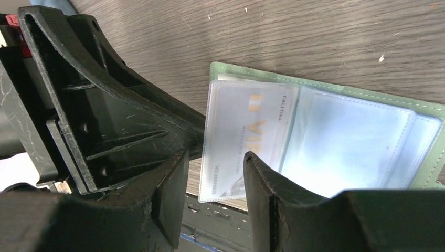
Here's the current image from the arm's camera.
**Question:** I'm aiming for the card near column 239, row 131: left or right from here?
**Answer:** right

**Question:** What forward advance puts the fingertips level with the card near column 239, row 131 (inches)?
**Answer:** 0.6

